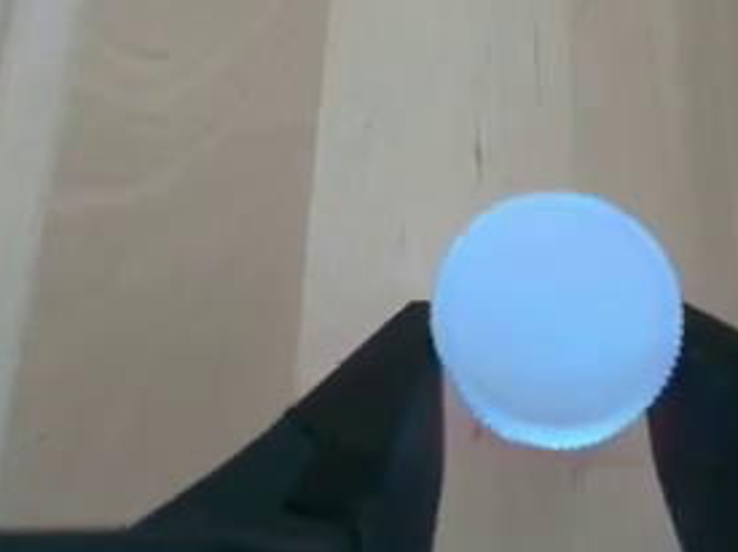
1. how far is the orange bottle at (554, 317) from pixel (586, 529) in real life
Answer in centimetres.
6.5
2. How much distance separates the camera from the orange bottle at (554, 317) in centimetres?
8.6
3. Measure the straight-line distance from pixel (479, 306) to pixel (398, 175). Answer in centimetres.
7.0
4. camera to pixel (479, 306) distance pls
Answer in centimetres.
8.8
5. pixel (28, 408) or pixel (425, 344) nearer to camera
pixel (425, 344)
